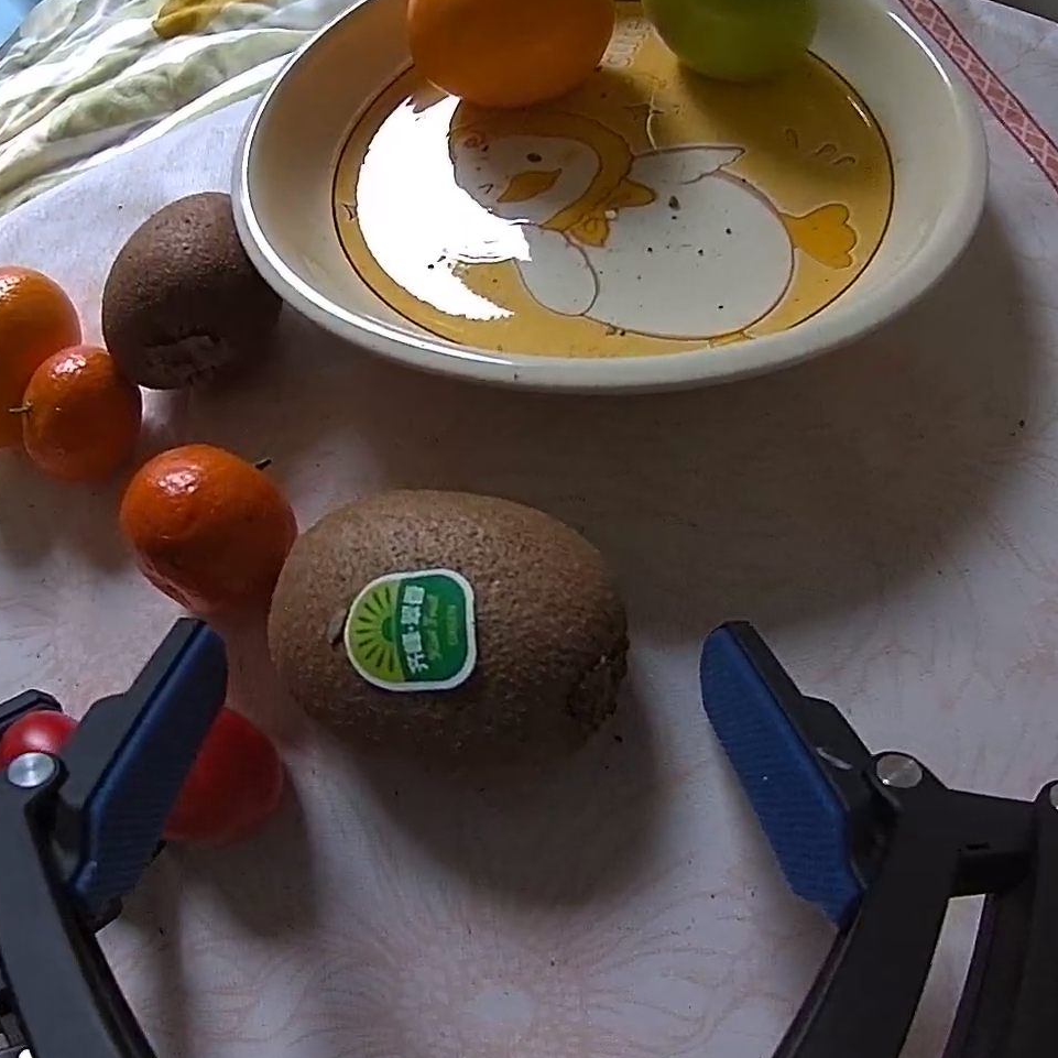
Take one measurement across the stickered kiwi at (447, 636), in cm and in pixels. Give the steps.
Physical span ≈ 4.3 cm
Edge pixels: (444, 761), (451, 493)
Span in pixels = √((451 − 444)² + (761 − 493)²) = 268 px
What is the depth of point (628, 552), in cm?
13.0
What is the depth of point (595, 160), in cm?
17.1
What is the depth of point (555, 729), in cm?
9.5
